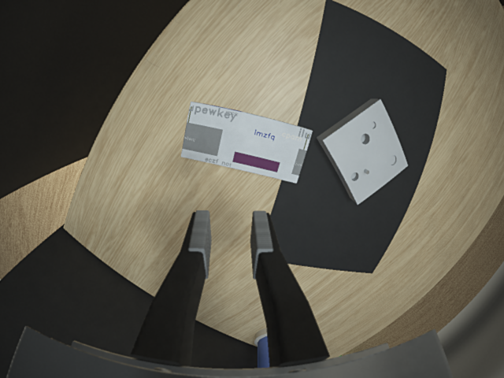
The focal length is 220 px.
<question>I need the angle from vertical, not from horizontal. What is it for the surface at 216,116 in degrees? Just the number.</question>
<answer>90</answer>
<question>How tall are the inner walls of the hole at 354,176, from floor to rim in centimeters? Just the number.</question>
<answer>1.0</answer>
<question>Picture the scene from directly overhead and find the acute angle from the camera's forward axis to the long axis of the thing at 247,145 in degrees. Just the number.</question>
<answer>71</answer>
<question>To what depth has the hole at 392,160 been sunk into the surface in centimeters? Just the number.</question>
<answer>0.3</answer>
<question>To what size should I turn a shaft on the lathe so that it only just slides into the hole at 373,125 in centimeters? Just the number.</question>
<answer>1.0</answer>
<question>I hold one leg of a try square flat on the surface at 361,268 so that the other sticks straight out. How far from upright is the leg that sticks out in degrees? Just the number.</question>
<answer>0</answer>
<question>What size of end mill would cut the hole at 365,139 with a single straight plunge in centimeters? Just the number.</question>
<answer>1.6</answer>
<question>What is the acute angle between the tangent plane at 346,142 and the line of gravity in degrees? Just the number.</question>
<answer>90</answer>
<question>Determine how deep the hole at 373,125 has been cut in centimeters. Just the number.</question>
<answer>0.4</answer>
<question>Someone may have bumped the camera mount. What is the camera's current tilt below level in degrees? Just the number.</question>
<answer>69</answer>
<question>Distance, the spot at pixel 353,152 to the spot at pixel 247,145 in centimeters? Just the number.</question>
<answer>15.2</answer>
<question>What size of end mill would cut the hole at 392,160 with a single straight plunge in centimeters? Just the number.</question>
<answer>1.7</answer>
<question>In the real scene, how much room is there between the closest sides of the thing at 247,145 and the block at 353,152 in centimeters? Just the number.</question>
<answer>2.0</answer>
